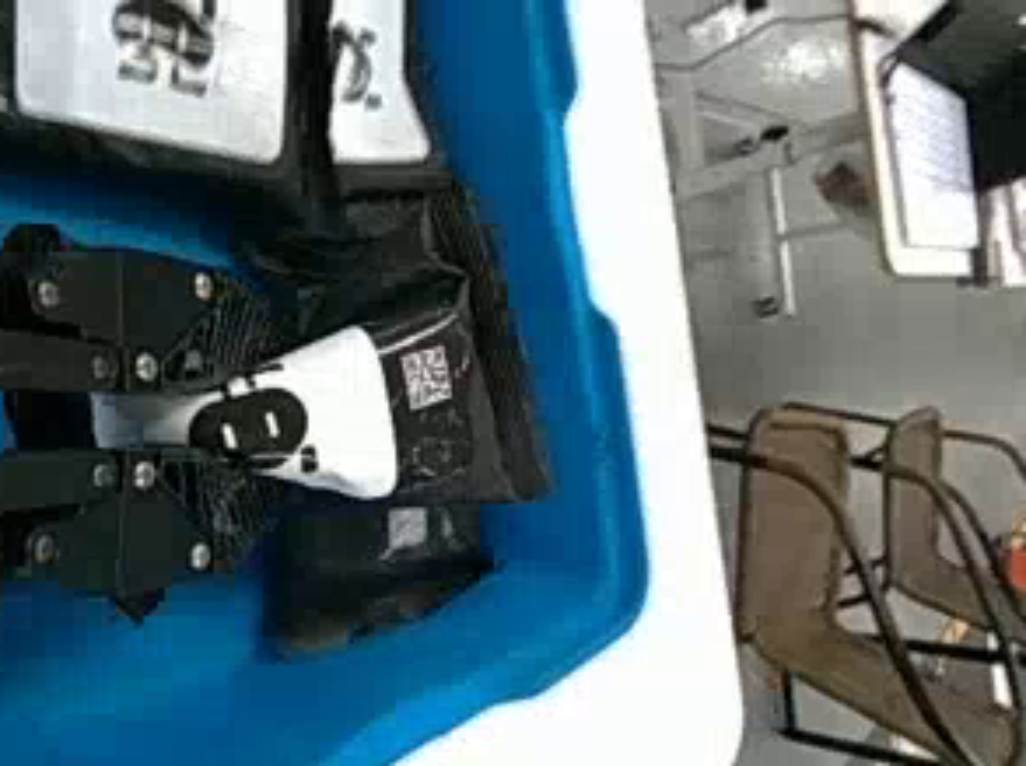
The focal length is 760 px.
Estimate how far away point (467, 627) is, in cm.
27.1
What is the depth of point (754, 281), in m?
2.184
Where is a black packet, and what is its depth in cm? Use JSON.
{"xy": [376, 564], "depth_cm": 27.6}
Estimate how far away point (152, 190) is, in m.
0.232
